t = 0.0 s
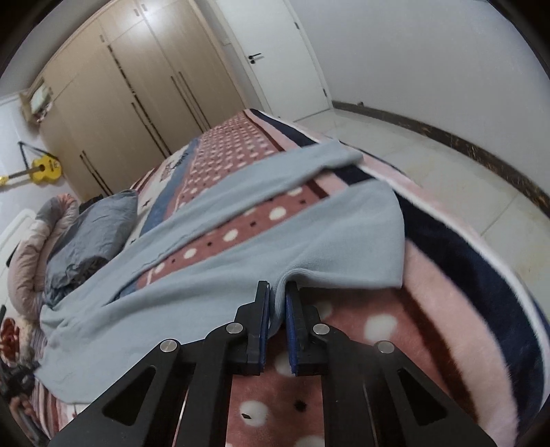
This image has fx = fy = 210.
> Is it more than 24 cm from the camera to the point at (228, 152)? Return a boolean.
True
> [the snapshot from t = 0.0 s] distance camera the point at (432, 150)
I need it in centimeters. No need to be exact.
That's 104 cm.
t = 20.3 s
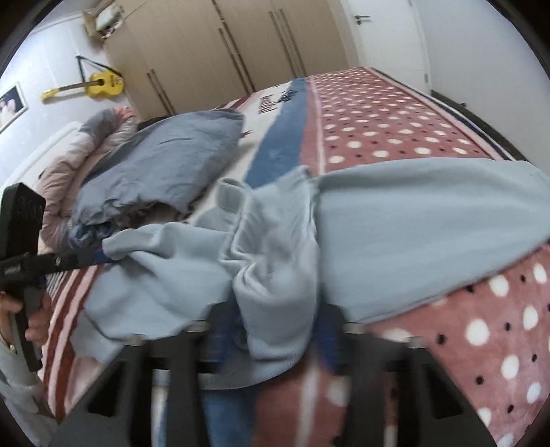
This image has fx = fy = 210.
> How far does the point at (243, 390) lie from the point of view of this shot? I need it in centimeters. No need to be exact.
It's 11 cm away.
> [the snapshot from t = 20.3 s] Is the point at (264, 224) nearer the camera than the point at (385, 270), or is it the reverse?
It looks like the point at (385, 270) is nearer.
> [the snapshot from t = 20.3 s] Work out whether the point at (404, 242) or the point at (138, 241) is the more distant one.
I think the point at (138, 241).
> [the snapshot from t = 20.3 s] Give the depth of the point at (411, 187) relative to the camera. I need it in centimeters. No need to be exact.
16 cm from the camera.
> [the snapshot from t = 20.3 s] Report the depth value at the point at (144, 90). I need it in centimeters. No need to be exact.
The depth is 149 cm.
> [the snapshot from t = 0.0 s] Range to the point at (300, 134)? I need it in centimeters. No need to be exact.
Close to 43 cm.
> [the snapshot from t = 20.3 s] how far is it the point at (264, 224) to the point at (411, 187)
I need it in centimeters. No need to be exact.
It comes to 14 cm.
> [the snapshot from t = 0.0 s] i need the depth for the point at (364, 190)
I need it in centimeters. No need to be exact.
Depth: 18 cm.
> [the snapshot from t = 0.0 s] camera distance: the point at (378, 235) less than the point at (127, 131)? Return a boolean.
True
